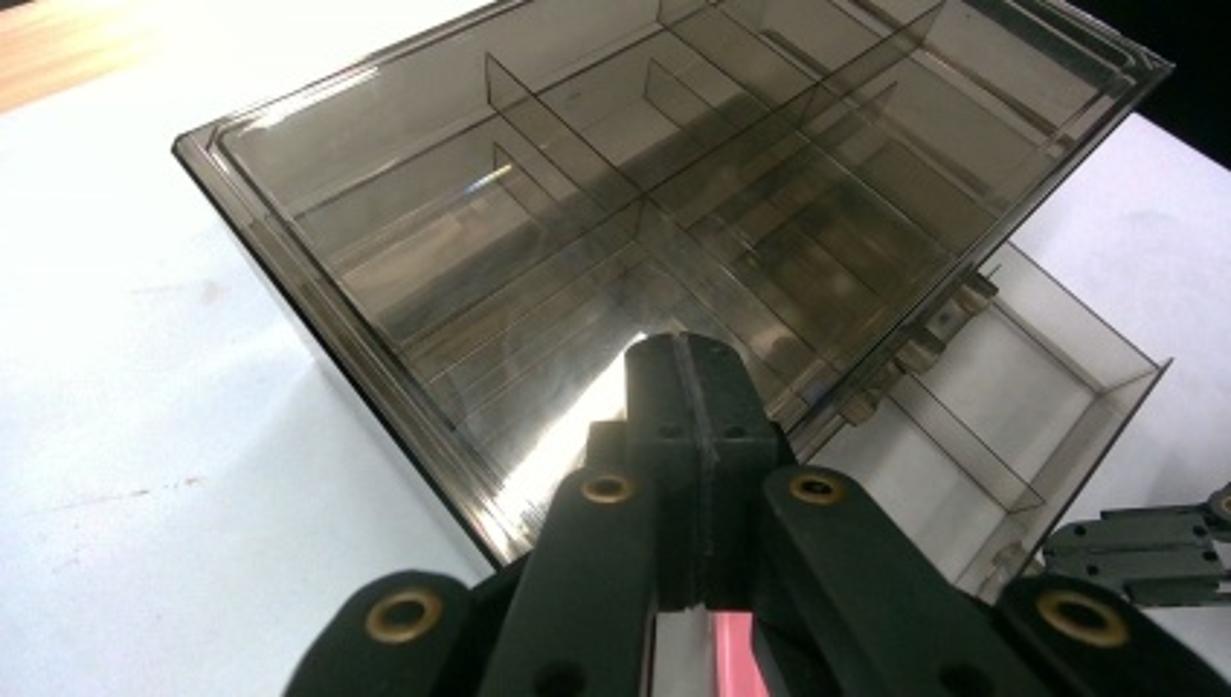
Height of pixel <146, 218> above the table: 0.0 inches
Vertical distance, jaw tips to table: 4.2 inches
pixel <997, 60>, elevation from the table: 3.3 inches
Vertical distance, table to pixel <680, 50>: 2.3 inches
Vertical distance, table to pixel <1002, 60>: 3.3 inches
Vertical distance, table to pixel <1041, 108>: 3.2 inches
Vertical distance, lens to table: 8.2 inches
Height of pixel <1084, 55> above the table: 3.9 inches
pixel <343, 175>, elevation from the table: 3.0 inches
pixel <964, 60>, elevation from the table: 3.0 inches
